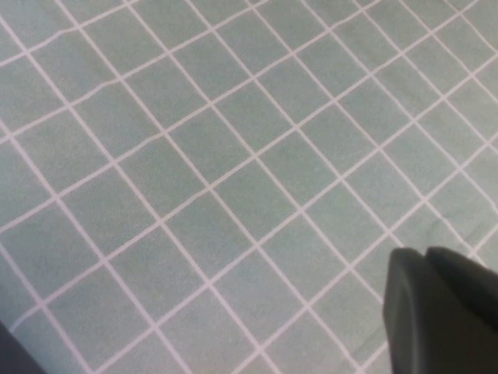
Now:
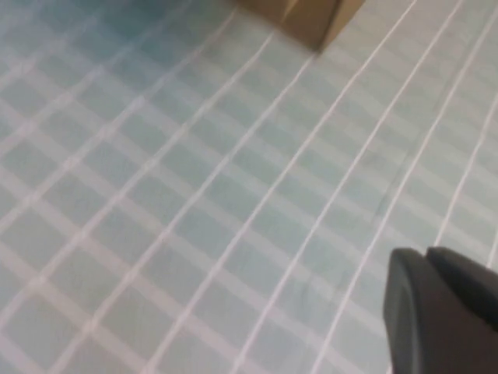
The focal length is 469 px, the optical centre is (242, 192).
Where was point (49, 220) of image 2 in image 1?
[183, 85]
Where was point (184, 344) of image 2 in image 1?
[291, 251]
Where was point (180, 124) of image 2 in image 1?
[338, 12]
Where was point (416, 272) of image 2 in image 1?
on the gripper
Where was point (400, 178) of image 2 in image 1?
out of view
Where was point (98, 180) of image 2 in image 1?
[239, 55]
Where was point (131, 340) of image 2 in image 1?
[240, 231]
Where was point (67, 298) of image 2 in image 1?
[187, 171]
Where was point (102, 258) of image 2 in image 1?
[228, 140]
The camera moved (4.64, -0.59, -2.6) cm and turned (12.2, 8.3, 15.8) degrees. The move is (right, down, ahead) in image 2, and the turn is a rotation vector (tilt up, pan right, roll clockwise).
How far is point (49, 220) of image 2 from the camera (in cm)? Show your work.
In image 1: (183, 85)
Lens distortion: small
Corrected for the turn = (183, 85) rotated by (-12.2, -8.3, -15.8) degrees = (101, 213)
Parallax in x = 101 - 49 = 52 px
Pixels from centre = 101 - 242 = -141 px
Depth = (focal length * move right - pixels from centre * move ahead) / parallax = (469 * 4.64 - (-141) * (-2.6)) / 52 = (2176.16 - 366.6) / 52 = 1809.56 / 52 = 34.8 cm
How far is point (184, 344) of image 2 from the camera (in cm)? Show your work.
In image 1: (291, 251)
Lens distortion: small
Corrected for the turn = (291, 251) rotated by (-12.2, -8.3, -15.8) degrees = (253, 348)
Parallax in x = 253 - 184 = 69 px
Pixels from centre = 253 - 242 = 11 px
Depth = (focal length * move right - pixels from centre * move ahead) / parallax = (469 * 4.64 - 11 * (-2.6)) / 69 = (2176.16 - (-28.6)) / 69 = 2204.76 / 69 = 32.0 cm
